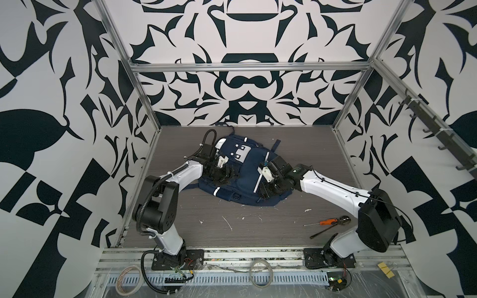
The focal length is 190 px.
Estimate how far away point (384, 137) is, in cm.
87.9
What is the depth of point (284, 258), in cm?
76.9
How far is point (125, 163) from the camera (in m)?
0.945
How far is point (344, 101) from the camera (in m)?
1.151
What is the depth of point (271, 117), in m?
1.249
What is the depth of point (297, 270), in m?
0.731
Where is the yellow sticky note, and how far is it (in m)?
(385, 269), 0.721 m
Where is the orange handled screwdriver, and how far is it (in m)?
(324, 222), 0.835 m
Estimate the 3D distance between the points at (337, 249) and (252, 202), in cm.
37.0
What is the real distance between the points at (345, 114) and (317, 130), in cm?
19.0
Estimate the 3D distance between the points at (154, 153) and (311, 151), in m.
0.948
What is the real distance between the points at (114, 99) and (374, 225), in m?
1.053
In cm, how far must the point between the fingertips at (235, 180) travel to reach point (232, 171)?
9.2
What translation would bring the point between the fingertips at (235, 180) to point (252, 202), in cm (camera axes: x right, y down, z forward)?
7.6, 9.8, -2.7
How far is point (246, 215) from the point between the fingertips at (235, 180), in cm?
16.8
